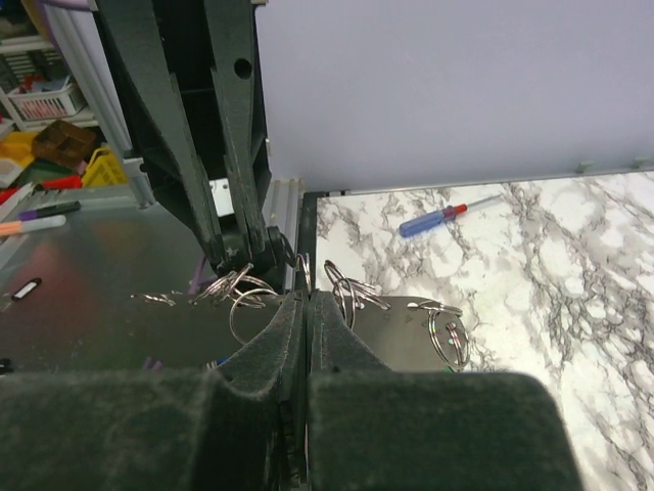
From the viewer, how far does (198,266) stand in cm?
61.8

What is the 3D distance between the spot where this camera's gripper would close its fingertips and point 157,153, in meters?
0.108

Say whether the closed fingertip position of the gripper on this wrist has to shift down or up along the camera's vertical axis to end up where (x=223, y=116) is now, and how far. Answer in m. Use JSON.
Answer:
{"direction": "up", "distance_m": 0.074}

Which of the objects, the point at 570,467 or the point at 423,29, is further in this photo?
the point at 423,29

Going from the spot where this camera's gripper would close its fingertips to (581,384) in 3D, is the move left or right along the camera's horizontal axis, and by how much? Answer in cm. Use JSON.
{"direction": "right", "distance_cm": 28.1}

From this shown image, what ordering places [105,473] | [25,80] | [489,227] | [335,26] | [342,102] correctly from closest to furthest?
[105,473], [335,26], [489,227], [342,102], [25,80]

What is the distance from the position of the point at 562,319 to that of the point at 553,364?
0.070 m

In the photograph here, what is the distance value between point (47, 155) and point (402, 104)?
2.051 m

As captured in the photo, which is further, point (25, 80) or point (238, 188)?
point (25, 80)

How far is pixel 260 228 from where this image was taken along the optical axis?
17.0 centimetres

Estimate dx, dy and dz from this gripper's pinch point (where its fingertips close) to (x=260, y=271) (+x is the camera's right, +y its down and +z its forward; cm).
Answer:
(-2.6, -0.9, 3.5)

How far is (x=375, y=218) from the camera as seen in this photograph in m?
0.679

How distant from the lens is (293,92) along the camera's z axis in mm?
662

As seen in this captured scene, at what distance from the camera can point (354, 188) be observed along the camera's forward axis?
0.790 meters

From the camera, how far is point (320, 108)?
0.682m

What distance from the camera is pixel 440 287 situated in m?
0.552

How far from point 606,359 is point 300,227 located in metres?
0.462

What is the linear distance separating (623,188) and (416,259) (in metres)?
0.395

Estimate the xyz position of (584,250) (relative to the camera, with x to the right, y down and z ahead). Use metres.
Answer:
(0.369, 0.002, 0.577)

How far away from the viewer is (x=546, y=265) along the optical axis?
1.846ft

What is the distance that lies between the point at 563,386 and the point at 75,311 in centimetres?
65.2

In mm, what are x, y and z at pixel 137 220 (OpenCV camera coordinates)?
(-357, -52, 738)

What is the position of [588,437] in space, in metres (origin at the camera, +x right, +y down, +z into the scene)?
(0.256, 0.187, 0.393)

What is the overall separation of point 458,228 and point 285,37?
397mm

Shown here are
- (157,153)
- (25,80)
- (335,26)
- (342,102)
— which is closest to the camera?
(157,153)

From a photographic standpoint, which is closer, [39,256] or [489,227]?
[489,227]

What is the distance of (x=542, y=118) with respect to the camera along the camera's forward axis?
2.284ft
